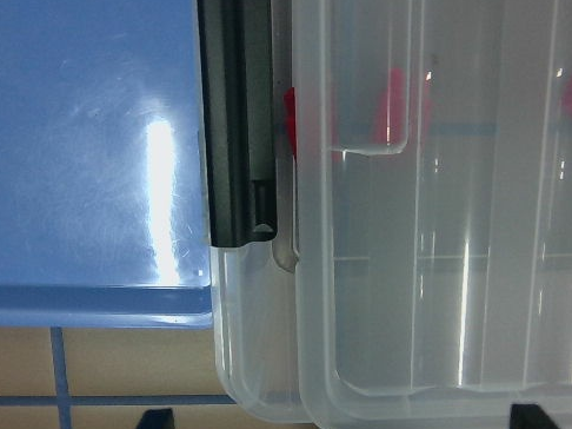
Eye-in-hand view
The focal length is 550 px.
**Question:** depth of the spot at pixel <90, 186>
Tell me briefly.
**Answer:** About 43.3 cm from the camera.

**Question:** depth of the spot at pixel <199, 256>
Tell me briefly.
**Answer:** About 44.7 cm from the camera.

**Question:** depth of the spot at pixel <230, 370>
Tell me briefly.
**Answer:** About 28.6 cm from the camera.

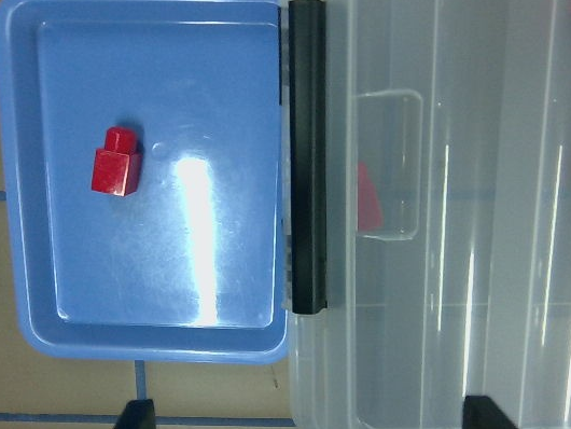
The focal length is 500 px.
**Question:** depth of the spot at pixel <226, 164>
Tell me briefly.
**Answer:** About 45.4 cm from the camera.

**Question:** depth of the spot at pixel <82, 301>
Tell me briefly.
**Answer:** About 47.9 cm from the camera.

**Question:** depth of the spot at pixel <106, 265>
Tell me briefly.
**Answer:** About 47.2 cm from the camera.

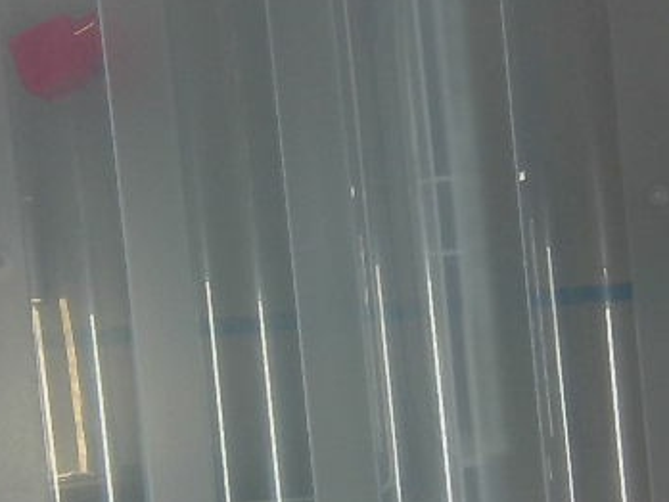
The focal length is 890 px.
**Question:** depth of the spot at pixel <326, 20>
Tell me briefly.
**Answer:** About 50.1 cm from the camera.

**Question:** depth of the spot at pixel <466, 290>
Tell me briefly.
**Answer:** About 50.4 cm from the camera.

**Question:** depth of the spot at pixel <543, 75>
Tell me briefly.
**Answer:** About 49.6 cm from the camera.

